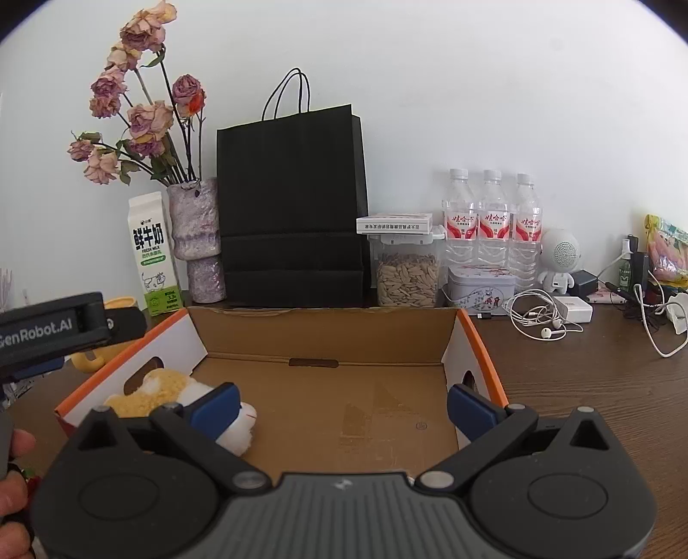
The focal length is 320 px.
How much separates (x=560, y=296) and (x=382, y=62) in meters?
0.545

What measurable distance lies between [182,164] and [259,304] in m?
0.330

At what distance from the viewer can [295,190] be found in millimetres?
480

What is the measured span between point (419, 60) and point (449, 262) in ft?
1.278

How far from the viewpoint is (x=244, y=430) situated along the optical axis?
0.227 meters

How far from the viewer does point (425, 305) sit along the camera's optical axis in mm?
500

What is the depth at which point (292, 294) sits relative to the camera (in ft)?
1.783

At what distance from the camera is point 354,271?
50.5cm

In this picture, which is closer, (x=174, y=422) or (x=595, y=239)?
(x=174, y=422)

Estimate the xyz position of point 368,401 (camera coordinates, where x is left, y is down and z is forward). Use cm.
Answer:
(-2.3, 8.8, 30.2)

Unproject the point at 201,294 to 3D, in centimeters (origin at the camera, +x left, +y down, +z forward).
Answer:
(28.2, -3.1, 58.9)

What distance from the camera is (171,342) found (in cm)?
33.0

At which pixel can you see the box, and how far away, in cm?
[323, 331], 35.1 cm

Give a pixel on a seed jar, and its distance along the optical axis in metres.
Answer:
(406, 269), 0.482 metres

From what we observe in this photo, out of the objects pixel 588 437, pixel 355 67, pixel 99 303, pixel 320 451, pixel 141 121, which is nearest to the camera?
pixel 588 437

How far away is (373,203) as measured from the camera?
1.873 feet

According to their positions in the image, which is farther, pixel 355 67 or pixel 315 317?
pixel 355 67

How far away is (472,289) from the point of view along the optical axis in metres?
0.457

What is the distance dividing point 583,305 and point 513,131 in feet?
1.097
